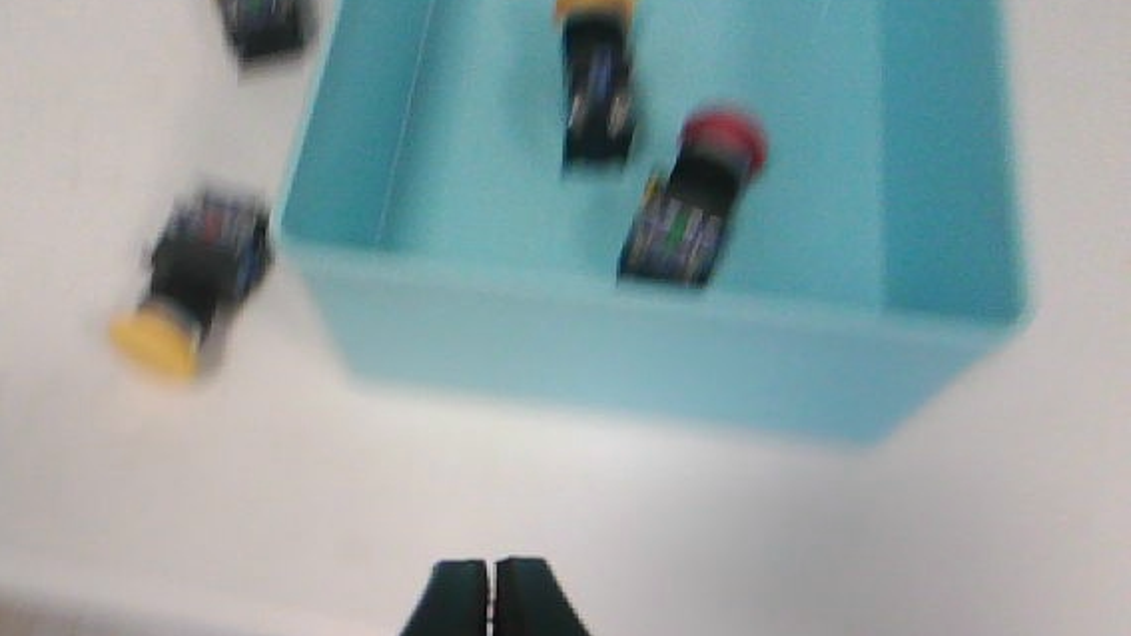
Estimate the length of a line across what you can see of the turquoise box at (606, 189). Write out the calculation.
Actual span: about 23.4 cm
Endpoints: (288, 189), (1014, 189)
Span in the image = 1014 - 288 = 726 px
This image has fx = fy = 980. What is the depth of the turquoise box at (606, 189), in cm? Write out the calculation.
Distance = focal length * actual span / span in the image = 980 * 23.4 / 726 = 31.6 cm
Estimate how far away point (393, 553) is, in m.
0.371
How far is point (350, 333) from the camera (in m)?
0.356
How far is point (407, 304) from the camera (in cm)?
32.7
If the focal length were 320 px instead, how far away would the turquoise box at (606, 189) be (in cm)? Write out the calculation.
Distance = focal length * actual span / span in the image = 320 * 23.4 / 726 = 10.3 cm
